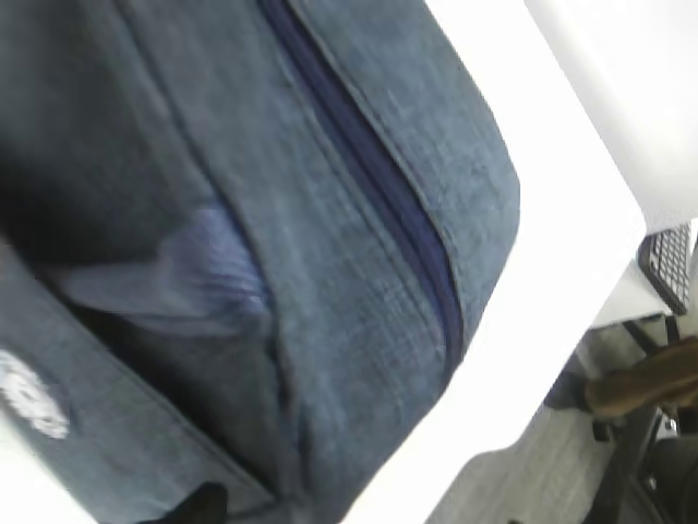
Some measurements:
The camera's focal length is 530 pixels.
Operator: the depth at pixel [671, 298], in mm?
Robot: 713 mm.
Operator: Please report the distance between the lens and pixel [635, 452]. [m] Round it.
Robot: 0.40 m.
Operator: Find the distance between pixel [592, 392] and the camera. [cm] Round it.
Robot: 114 cm.
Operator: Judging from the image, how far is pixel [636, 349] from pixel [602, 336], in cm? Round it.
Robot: 13 cm.
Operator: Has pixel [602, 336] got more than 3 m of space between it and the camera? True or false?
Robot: False.
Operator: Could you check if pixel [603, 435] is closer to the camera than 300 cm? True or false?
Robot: True.
